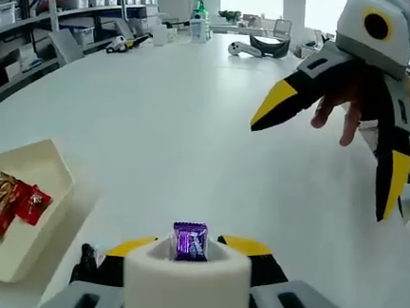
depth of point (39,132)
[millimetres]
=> 281
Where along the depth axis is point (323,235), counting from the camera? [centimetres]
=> 15.1
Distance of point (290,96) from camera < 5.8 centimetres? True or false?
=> false
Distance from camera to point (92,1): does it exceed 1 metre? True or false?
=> true
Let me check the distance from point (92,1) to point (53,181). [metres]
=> 2.941
